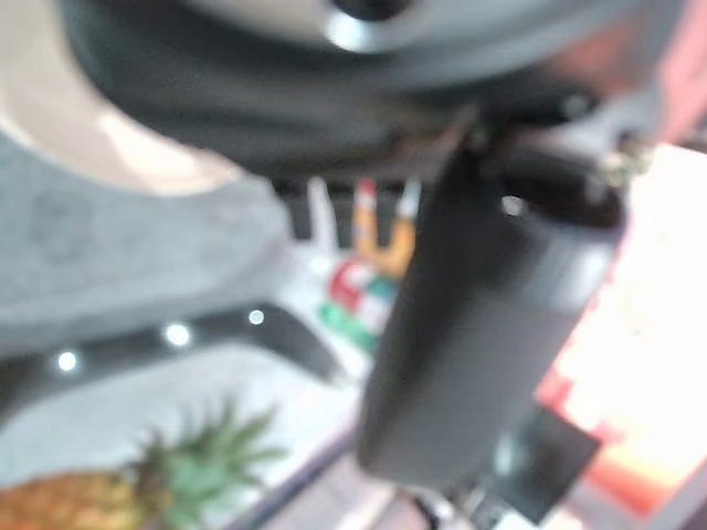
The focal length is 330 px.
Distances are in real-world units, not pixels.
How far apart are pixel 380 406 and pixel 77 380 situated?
2.121ft

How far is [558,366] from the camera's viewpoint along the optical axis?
0.206 feet

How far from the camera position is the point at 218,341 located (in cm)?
69.8

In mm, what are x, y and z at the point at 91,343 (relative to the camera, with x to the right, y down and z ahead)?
(-457, 108, 549)

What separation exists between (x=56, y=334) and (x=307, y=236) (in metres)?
0.57

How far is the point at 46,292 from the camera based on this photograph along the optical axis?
464 mm

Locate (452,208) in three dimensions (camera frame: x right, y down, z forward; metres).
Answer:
(0.013, -0.011, 0.054)

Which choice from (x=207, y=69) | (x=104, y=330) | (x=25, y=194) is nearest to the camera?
(x=207, y=69)

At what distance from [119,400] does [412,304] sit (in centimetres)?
73.0

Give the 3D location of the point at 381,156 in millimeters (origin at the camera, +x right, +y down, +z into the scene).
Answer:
(2, -24, 65)

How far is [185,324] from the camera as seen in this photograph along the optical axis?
2.221 ft

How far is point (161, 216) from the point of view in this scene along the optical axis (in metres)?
0.54

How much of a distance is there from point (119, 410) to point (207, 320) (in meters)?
0.21

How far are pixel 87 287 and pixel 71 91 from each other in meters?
0.46

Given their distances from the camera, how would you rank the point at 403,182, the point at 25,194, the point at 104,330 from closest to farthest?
the point at 403,182
the point at 25,194
the point at 104,330

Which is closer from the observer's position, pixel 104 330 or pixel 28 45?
pixel 28 45

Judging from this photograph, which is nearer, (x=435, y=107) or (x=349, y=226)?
(x=435, y=107)

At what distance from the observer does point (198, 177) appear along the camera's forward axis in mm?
221

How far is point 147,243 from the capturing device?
541 mm

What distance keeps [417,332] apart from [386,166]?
0.04 meters

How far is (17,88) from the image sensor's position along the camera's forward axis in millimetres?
142

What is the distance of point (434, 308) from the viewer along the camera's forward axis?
2.30 inches

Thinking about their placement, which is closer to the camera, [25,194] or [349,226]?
[349,226]
